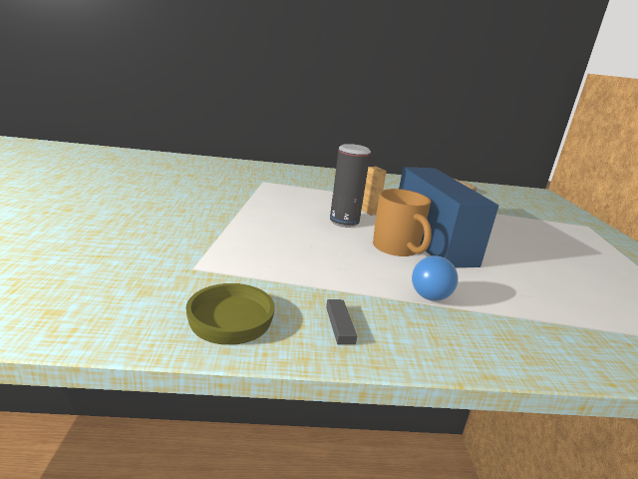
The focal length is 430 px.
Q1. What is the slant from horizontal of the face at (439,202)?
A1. Roughly 90 degrees

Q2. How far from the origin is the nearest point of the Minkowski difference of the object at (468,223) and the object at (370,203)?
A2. Roughly 31 mm

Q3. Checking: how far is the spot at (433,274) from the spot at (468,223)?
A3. Roughly 138 mm

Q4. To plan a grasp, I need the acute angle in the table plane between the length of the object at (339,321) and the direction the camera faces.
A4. Roughly 12 degrees

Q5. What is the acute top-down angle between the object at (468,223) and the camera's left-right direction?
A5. Roughly 76 degrees

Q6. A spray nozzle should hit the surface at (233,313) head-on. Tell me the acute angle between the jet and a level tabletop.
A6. Roughly 90 degrees

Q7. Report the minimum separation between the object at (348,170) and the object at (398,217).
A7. Roughly 47 mm

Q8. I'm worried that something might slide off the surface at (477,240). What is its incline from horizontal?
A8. Roughly 90 degrees

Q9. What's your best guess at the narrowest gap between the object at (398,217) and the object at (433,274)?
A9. Roughly 48 mm

